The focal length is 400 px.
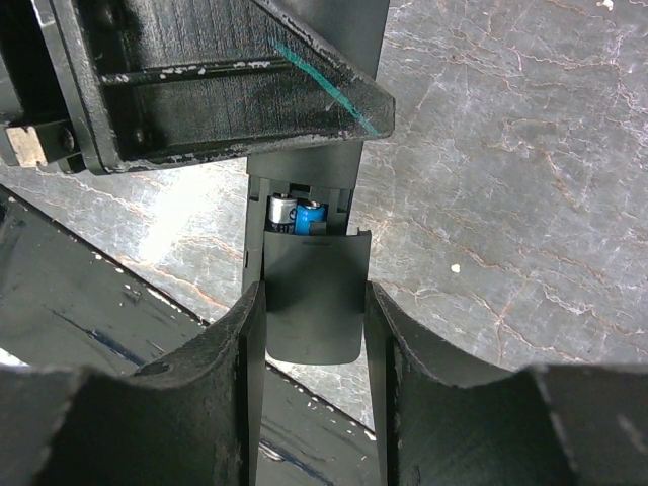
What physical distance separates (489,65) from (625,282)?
0.195m

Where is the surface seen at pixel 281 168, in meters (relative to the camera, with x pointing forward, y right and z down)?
(0.132, -0.013, -0.025)

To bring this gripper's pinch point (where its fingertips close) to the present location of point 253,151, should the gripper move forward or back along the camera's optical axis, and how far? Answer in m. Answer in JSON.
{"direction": "back", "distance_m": 0.035}

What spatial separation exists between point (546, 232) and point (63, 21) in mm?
308

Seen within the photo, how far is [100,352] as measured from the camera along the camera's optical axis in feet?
1.044

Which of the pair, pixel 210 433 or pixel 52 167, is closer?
pixel 210 433

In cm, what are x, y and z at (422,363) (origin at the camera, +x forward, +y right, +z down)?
(7.7, 2.0, 2.3)

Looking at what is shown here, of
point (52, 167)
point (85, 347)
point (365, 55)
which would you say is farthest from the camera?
point (85, 347)

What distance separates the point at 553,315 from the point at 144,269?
32.1 cm

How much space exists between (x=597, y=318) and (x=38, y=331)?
444 millimetres

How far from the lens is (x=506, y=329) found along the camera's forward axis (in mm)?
310

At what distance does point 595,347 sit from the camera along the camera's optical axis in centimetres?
31.2

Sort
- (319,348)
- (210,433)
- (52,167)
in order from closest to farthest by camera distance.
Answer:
(210,433)
(319,348)
(52,167)

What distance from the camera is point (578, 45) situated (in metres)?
0.266

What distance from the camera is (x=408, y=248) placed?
298 mm

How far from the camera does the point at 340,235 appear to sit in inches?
5.44

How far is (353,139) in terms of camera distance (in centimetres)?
12.0

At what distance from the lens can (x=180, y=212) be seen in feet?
0.971

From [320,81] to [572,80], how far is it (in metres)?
0.244

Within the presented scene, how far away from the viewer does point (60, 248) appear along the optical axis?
0.992ft

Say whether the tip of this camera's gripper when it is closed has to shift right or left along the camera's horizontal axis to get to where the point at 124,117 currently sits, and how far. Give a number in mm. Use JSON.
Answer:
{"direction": "left", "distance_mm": 51}

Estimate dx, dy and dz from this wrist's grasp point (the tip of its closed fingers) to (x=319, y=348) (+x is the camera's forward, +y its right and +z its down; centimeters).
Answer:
(0.8, 0.1, 2.3)

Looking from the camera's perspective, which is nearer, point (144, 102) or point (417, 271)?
point (144, 102)

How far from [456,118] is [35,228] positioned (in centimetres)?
32.3

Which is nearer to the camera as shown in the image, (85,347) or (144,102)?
(144,102)

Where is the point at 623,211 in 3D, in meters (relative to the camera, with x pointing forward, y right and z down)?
(0.289, 0.222, -0.024)

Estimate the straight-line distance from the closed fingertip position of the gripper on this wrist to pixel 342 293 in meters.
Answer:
0.010
